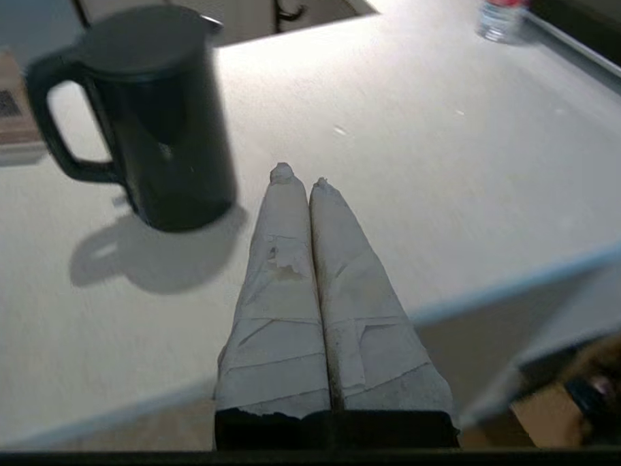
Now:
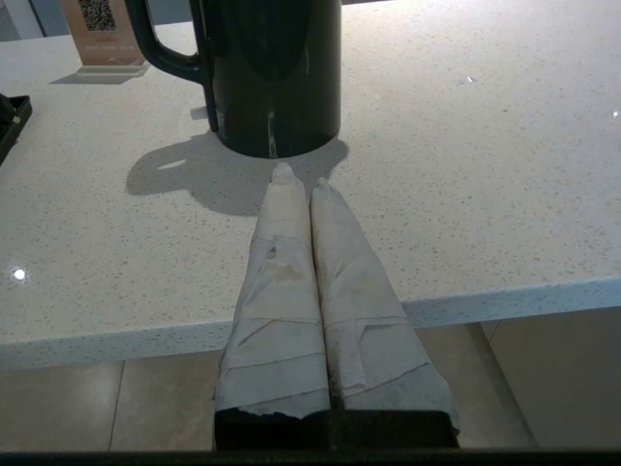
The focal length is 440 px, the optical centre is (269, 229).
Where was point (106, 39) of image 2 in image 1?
[13, 123]
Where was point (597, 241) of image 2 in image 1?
[427, 273]
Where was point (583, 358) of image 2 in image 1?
hidden
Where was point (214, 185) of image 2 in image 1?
[145, 267]
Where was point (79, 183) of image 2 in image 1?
[27, 282]
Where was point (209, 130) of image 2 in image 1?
[130, 211]
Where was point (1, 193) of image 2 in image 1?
out of view
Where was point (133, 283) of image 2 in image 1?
[99, 370]
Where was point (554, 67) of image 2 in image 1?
[401, 109]
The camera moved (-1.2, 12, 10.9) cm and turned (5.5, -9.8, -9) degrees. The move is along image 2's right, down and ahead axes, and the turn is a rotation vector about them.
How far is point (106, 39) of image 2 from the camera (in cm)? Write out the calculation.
Same point in image 1: (13, 123)
Lens distortion: small
Without the rotation = (13, 123) rotated by (-5.5, 9.8, 9) degrees = (123, 144)
Shift in y = 144 - 39 = 105 px
Pixels from centre = 144 - 229 = -85 px
Depth = (focal length * move down - pixels from centre * move ahead) / shift = (440 * 12 - (-85) * 10.9) / 105 = (5280 - (-926.5)) / 105 = 6206.5 / 105 = 59.1 cm
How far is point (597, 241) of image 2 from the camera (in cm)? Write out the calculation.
Same point in image 1: (427, 273)
Lens distortion: small
Without the rotation = (427, 273) rotated by (-5.5, 9.8, 9) degrees = (508, 355)
Shift in y = 355 - 241 = 114 px
Pixels from centre = 355 - 229 = 126 px
Depth = (focal length * move down - pixels from centre * move ahead) / shift = (440 * 12 - 126 * 10.9) / 114 = (5280 - 1373.4) / 114 = 3906.6 / 114 = 34.3 cm
